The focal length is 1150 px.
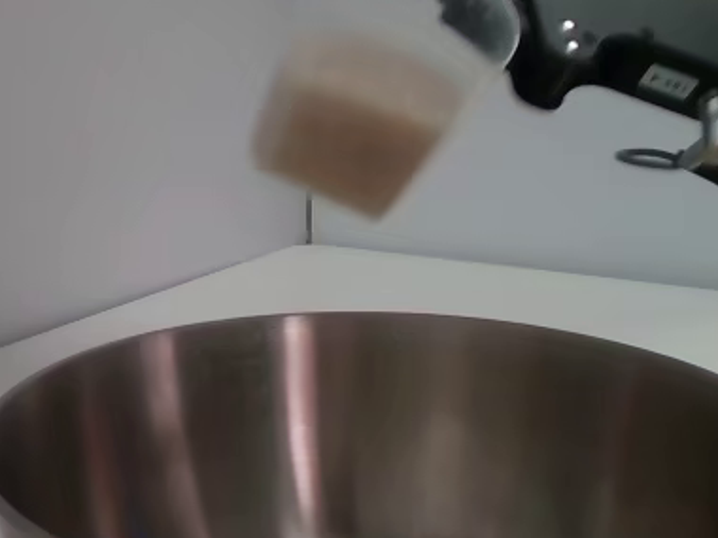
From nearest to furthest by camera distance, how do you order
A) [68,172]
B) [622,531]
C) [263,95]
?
[622,531], [68,172], [263,95]

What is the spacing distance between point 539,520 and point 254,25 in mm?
558

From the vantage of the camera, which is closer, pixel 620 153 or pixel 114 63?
pixel 114 63

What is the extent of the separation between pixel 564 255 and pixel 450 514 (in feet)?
1.679

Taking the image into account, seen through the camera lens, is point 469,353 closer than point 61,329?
Yes

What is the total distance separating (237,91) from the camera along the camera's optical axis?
861 millimetres

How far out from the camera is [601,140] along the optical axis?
86.8 cm

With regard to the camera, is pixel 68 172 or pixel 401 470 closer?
pixel 401 470

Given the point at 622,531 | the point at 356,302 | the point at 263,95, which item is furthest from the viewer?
the point at 263,95

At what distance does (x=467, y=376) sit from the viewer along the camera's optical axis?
16.54 inches

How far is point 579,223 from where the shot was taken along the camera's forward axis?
0.889 metres

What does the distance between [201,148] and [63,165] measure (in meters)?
0.147

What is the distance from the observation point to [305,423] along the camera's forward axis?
419 millimetres

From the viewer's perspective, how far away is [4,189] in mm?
660

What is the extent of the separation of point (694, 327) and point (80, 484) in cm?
50.3

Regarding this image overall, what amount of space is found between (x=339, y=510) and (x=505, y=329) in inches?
3.50

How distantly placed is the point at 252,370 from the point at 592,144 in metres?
0.520

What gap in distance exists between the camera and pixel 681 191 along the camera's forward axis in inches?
33.56

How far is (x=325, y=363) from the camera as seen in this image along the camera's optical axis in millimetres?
423

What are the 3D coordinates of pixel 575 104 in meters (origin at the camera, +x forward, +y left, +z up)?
(0.871, -0.160, 0.122)

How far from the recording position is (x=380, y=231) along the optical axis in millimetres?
960

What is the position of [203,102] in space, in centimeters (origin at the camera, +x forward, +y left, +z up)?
(82.4, 11.2, 12.0)

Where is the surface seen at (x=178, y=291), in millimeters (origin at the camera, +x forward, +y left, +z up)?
(809, 128, -16)
